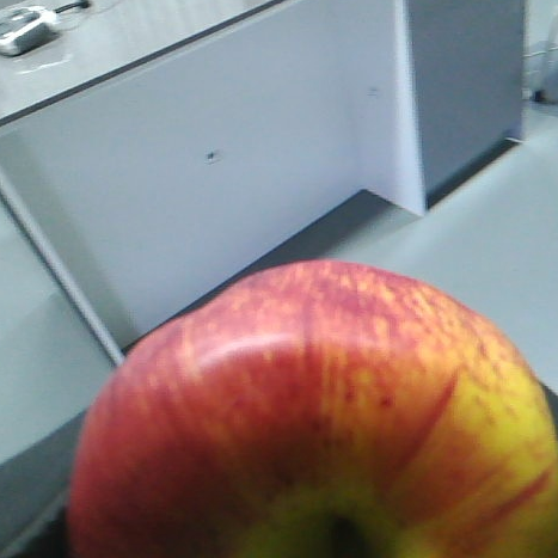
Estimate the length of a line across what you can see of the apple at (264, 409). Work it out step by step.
True size ≈ 6.5 cm
Edges: (90, 409), (547, 409)
Size in pixels = 547 - 90 = 457 px
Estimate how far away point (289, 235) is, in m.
2.179
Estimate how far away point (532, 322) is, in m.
1.714
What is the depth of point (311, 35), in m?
1.874
